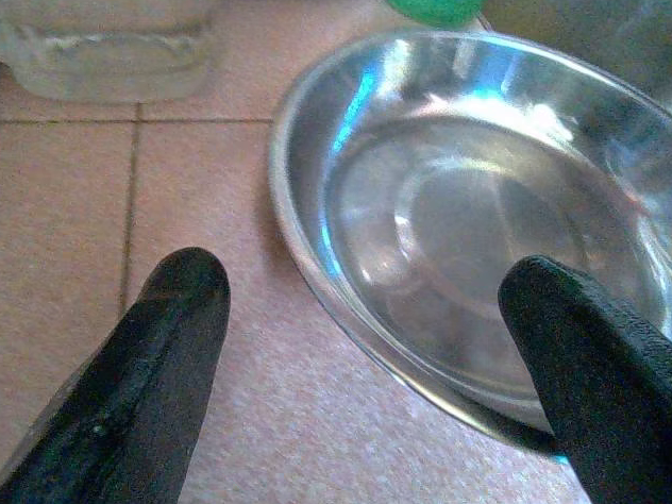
Camera-to-spot at (318, 418) range? (Unit: cm) Answer: 11.4 cm
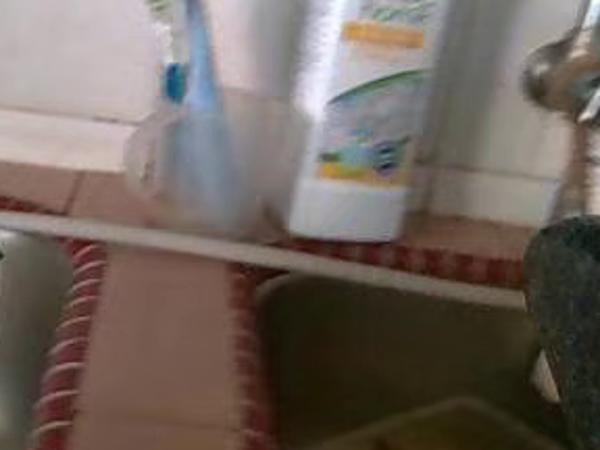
Camera-to-spot at (98, 30) range? (Unit: cm) Answer: 51.6 cm
